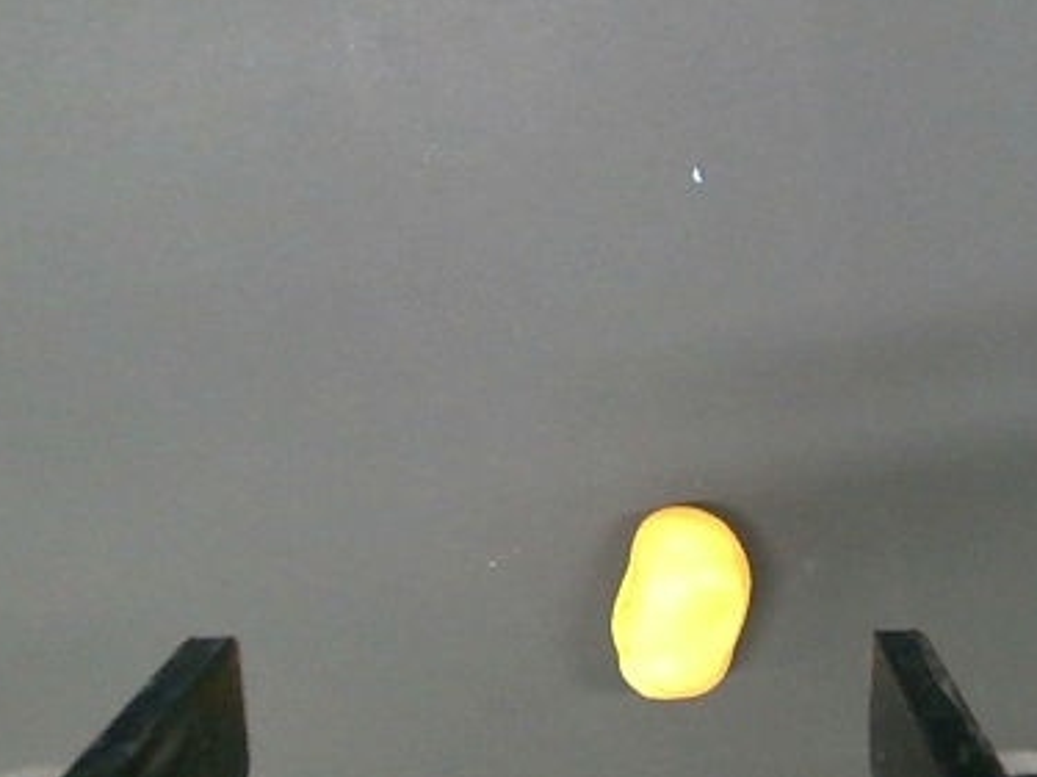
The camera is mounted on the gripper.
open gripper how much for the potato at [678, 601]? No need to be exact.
Just about 6 cm.

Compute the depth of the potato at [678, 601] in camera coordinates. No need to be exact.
Close to 49 cm.

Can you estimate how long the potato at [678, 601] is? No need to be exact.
Estimated 9 cm.

